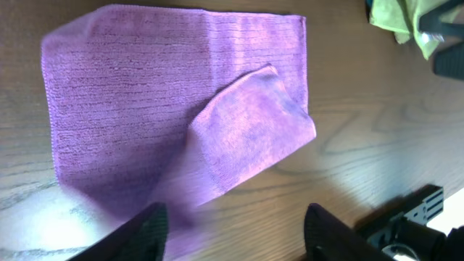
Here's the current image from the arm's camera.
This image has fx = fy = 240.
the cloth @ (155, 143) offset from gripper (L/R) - left: 0.078 metres
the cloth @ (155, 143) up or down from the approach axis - down
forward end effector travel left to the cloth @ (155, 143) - 0.137 metres
